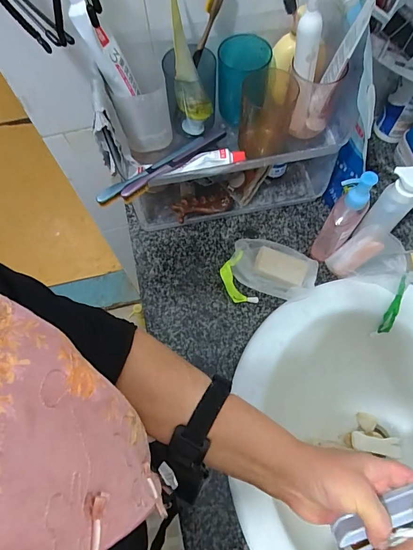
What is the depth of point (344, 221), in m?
0.49
